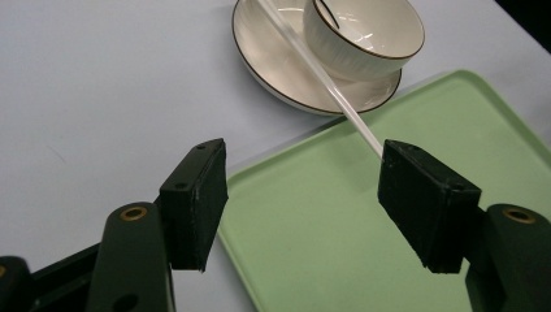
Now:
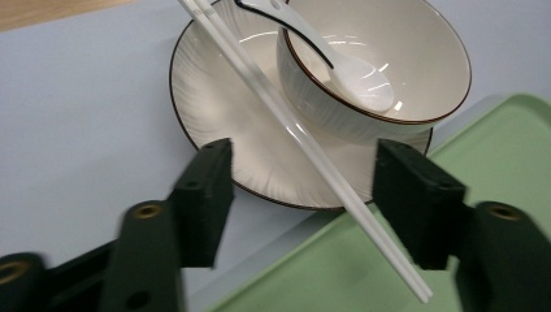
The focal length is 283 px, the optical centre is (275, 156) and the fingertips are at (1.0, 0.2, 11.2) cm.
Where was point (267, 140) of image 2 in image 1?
[290, 76]
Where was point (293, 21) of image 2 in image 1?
out of view
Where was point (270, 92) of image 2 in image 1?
[297, 41]
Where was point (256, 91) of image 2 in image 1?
[288, 39]
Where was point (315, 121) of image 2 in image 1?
[326, 60]
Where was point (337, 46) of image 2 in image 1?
[341, 19]
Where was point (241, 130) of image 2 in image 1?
[272, 69]
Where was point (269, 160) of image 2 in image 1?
[292, 89]
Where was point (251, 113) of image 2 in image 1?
[279, 59]
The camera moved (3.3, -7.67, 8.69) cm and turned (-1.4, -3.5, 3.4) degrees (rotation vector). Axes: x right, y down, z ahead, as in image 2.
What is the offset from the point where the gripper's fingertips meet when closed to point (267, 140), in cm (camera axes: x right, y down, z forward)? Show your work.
Match in image 1: (290, 76)
Lens distortion: small
Without the rotation = (290, 76) rotated by (1.4, 3.5, -3.4) degrees = (303, 67)
Shift in y = 67 - 140 = -73 px
Pixels from centre = 67 - 156 = -89 px
Depth = (focal length * move down - pixels from centre * move ahead) / shift = (283 * (-7.67) - (-89) * 8.69) / (-73) = (-2170.61 - (-773.41)) / (-73) = -1397.2 / (-73) = 19.1 cm
Right of the camera = (x - centre x) * depth / focal length = (267 - 275) * 19.1 / 283 = -0.5 cm
Down from the camera = (y - centre y) * depth / focal length = (140 - 156) * 19.1 / 283 = -1.1 cm
From the fingertips = (right, down, depth) - fingertips = (-0.5, -1.1, 19.1) - (1.0, 0.2, 11.2) = (-1.5, -1.3, 7.9) cm
Is that point where the fingertips would close? no
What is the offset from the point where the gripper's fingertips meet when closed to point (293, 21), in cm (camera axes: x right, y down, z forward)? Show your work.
Match in image 1: out of view, so can't triangulate
Depth ~ 14.2 cm
Right of the camera = (x - centre x) * depth / focal length = (293 - 275) * 14.2 / 283 = 0.9 cm
Down from the camera = (y - centre y) * depth / focal length = (21 - 156) * 14.2 / 283 = -6.8 cm
From the fingertips = (right, down, depth) - fingertips = (0.9, -6.8, 14.2) - (1.0, 0.2, 11.2) = (-0.1, -7.0, 3.0) cm
Is that point where the fingertips would close? no
